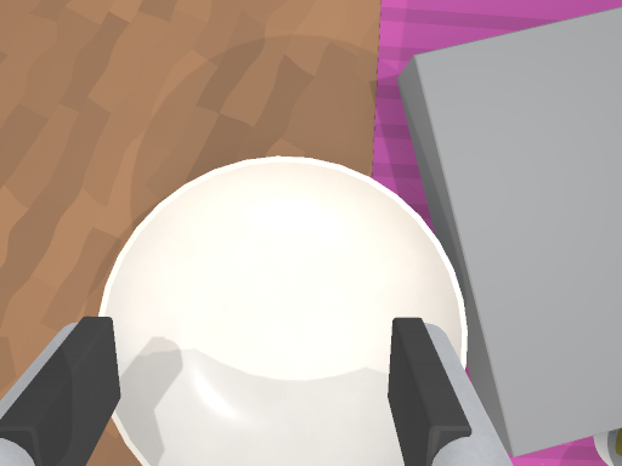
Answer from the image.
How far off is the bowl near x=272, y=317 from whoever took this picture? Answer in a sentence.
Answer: The distance from the camera to the bowl near x=272, y=317 is 0.330 meters.
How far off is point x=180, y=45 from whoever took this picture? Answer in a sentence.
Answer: The distance from the camera to point x=180, y=45 is 0.334 meters.
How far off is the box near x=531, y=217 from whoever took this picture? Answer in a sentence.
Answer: The distance from the camera to the box near x=531, y=217 is 0.295 meters.
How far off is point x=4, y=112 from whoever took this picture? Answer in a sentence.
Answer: The distance from the camera to point x=4, y=112 is 0.328 meters.
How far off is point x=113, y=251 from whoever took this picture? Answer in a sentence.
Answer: The distance from the camera to point x=113, y=251 is 0.330 meters.
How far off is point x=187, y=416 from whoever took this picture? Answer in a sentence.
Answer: The distance from the camera to point x=187, y=416 is 0.315 meters.
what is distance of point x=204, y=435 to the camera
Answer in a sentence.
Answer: In camera coordinates, point x=204, y=435 has a depth of 0.315 meters.
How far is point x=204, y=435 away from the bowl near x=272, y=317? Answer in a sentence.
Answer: The actual distance between point x=204, y=435 and the bowl near x=272, y=317 is close to 0.075 meters.
